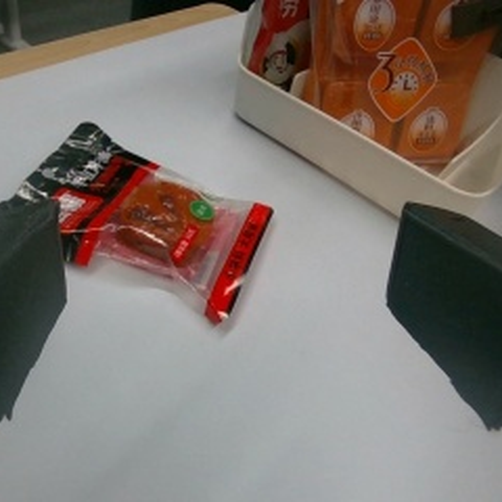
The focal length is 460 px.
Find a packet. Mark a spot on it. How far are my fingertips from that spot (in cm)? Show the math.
Where the fingertips would meet: at (218, 231), depth ≈ 10.8 cm
Packet: at (141, 216), depth ≈ 28.0 cm
Ahead = object depth − fingertip depth = 28.0 − 10.8 = 17.2 cm
Right of the fingertips ≈ -4.0 cm
Down from the fingertips ≈ -1.7 cm
Distance = √(ahead² + right² + down²) = √(17.2² + (-4.0)² + (-1.7)²) = 17.7 cm
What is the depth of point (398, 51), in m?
0.34
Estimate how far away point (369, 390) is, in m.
0.25
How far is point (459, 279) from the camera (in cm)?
8.3
